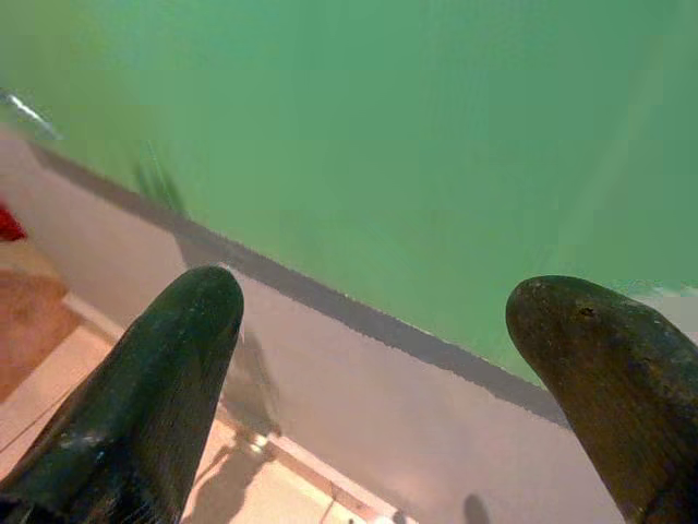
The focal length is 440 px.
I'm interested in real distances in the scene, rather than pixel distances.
(1) Work out how far the spot at (615, 238) is from the spot at (347, 33).
Solution: The spot at (615, 238) and the spot at (347, 33) sit about 5.3 in from each other.
(2) Work out how far the spot at (351, 16) is from the spot at (617, 61).
Solution: The spot at (351, 16) and the spot at (617, 61) sit about 3.8 in from each other.
(3) Work out how far the spot at (201, 32) is from the spot at (458, 129).
Solution: The spot at (201, 32) and the spot at (458, 129) sit about 5.6 in from each other.
